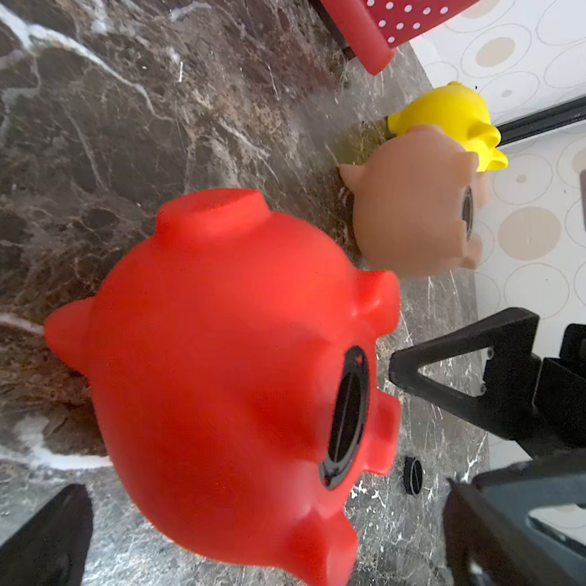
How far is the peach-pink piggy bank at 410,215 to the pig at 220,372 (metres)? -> About 0.247m.
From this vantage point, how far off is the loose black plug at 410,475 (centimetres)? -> About 38.6cm.
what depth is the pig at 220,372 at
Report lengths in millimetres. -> About 97mm.
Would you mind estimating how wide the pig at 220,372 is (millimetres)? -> About 123mm.
